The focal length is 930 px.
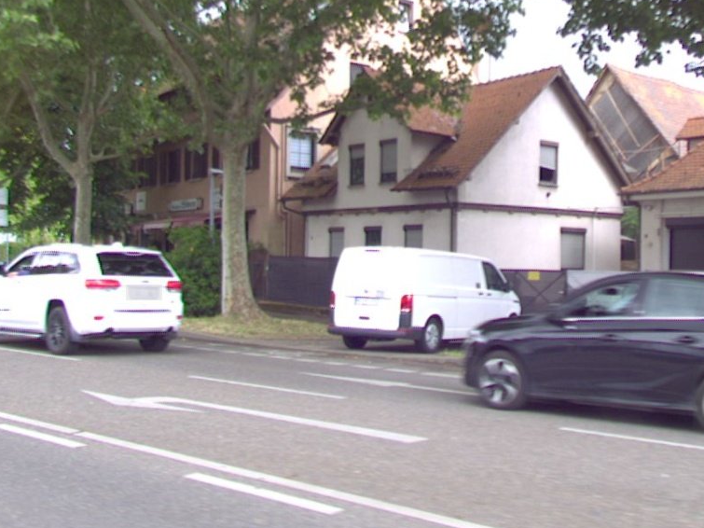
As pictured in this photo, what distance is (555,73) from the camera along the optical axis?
1089 inches

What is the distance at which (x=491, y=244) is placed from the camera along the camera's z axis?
26.8m

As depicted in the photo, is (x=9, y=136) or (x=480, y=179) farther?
(x=9, y=136)

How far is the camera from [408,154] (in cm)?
2766

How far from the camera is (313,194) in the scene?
30847mm

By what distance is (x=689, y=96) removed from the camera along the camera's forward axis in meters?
41.4

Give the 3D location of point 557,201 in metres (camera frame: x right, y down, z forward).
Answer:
(6.41, -1.87, 28.42)

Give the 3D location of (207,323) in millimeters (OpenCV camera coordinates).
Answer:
(-2253, 908, 15147)

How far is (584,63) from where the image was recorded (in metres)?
18.4

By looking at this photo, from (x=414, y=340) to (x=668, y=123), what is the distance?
24929mm

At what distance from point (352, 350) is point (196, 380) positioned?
6117 mm

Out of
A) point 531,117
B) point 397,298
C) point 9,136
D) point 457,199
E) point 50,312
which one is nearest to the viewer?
point 50,312

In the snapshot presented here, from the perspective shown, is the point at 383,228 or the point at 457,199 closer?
the point at 457,199

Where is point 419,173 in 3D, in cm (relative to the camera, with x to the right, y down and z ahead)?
(200, -256, 2715)

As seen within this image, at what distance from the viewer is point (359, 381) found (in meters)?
12.1

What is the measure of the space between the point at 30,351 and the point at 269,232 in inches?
676

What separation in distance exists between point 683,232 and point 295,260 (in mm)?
12041

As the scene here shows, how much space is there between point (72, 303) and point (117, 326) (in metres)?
1.11

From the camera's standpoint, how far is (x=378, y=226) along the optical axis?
94.8ft

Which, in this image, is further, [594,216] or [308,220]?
[308,220]

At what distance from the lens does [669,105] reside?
127 feet

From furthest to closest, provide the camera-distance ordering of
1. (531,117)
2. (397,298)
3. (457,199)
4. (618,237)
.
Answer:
(618,237) > (531,117) > (457,199) > (397,298)

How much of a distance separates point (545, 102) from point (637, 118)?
10.9 metres
